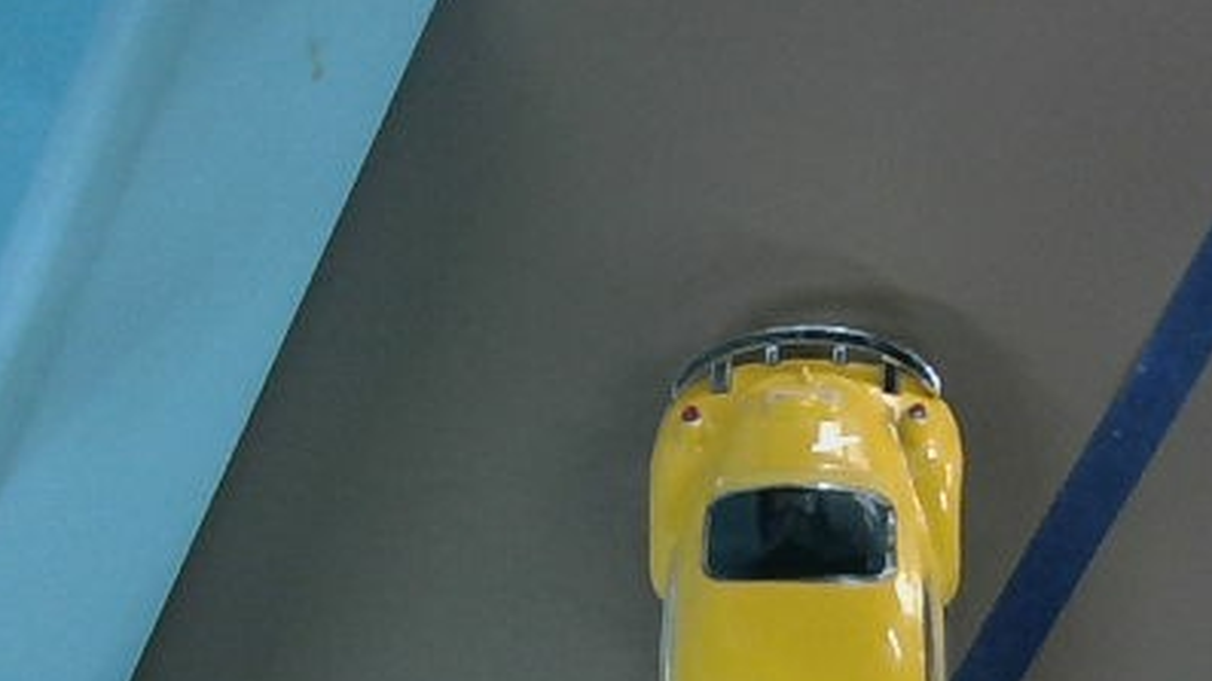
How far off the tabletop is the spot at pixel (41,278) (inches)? Its height is 4.0 inches.
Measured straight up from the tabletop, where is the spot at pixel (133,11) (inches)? Its height is 4.0 inches.
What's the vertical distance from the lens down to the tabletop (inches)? It's 8.9 inches up.
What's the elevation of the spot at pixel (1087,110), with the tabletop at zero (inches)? It's 0.0 inches up.
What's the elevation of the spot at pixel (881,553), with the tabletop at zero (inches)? It's 1.3 inches up.
